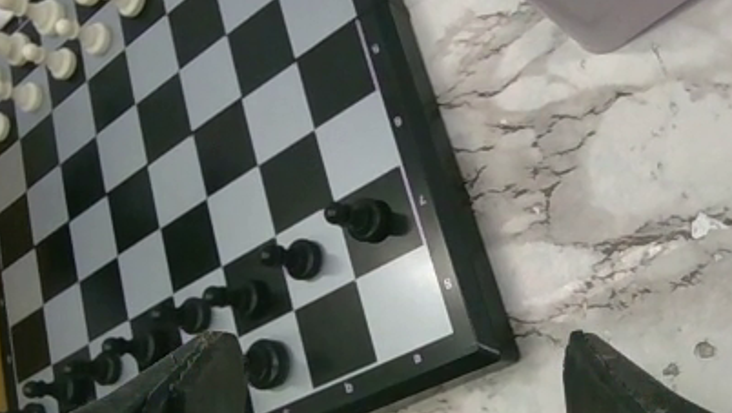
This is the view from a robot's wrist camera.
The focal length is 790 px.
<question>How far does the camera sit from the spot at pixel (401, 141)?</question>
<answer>Approx. 28.7 cm</answer>
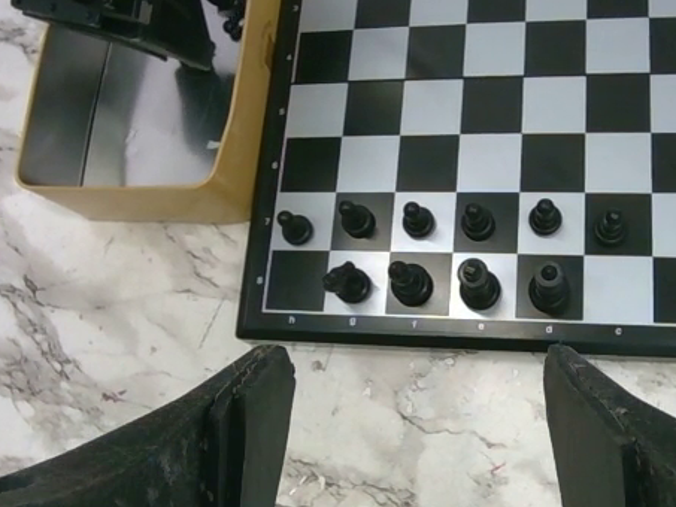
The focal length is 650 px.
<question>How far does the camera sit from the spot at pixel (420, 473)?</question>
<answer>Approx. 30.8 cm</answer>
